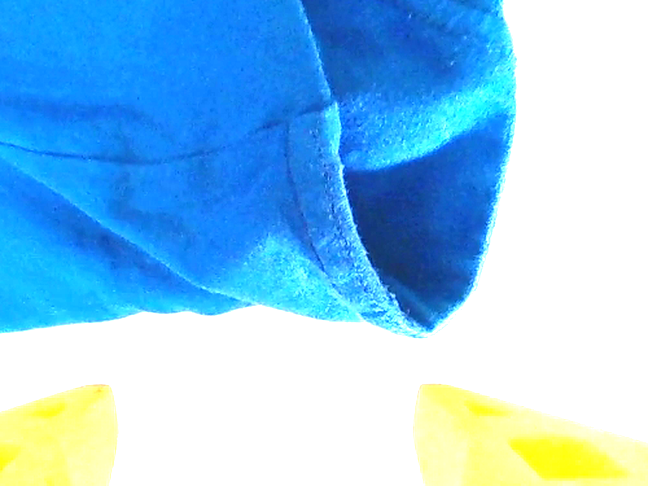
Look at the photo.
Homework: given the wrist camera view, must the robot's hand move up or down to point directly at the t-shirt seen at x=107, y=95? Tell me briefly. Move the hand up.
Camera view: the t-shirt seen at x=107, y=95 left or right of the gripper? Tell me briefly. Left, that's it.
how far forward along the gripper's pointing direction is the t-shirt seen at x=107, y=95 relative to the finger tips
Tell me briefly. It's 74 millimeters.
